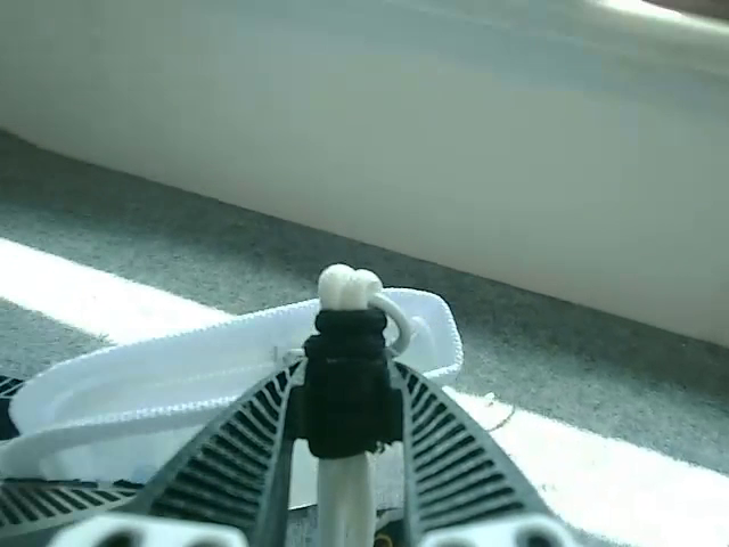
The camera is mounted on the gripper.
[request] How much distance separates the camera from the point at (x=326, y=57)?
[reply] Approx. 48.2cm
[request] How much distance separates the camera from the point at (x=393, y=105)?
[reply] Approx. 48.8cm
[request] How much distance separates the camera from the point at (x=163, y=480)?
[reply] Approx. 8.2cm
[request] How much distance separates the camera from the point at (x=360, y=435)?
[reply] Approx. 11.5cm
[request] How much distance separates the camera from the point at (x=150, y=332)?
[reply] Approx. 42.0cm
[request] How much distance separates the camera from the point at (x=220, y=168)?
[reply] Approx. 58.8cm
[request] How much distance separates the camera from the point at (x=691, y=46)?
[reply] Approx. 38.0cm
